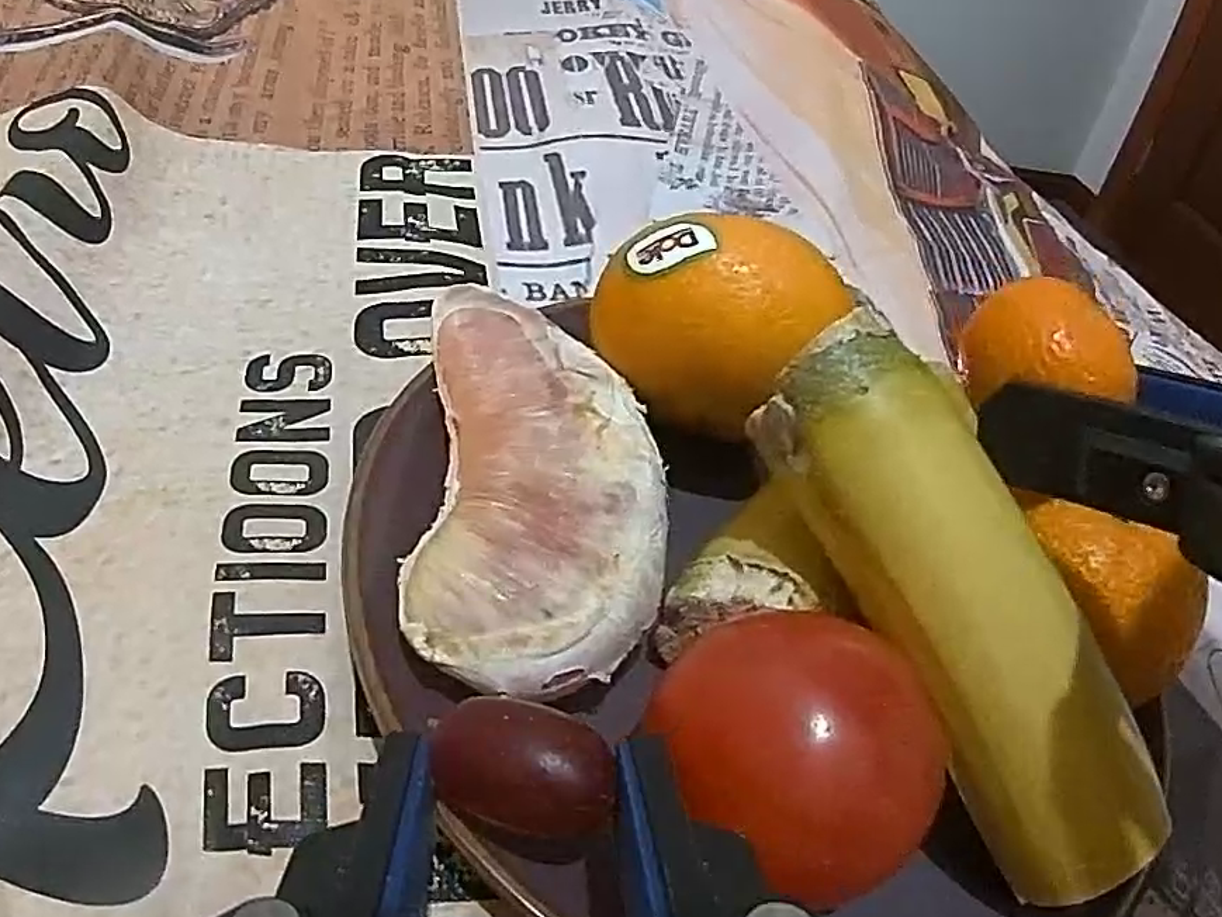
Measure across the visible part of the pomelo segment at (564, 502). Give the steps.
Real size ≈ 4.3 cm
Edges: (444, 487), (668, 516)
Size in the image = √((668 − 444)² + (516 − 487)²) = 226 px
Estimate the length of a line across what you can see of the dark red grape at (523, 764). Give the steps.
Real size ≈ 1.9 cm
Edges: (509, 832), (536, 704)
Size in the image = √((536 − 509)² + (832 − 704)²) = 131 px
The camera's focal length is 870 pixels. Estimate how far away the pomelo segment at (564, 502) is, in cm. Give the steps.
Distance = focal length × real size / size in the image = 870 × 4.3 / 226 = 16.6 cm
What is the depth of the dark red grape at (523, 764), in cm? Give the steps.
Distance = focal length × real size / size in the image = 870 × 1.9 / 131 = 12.6 cm
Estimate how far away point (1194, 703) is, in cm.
18.8
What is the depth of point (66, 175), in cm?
22.5
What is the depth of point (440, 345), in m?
0.19
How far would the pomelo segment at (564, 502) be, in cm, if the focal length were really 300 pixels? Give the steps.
Distance = focal length × real size / size in the image = 300 × 4.3 / 226 = 5.7 cm
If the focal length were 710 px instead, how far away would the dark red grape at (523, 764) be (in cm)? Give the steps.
Distance = focal length × real size / size in the image = 710 × 1.9 / 131 = 10.3 cm
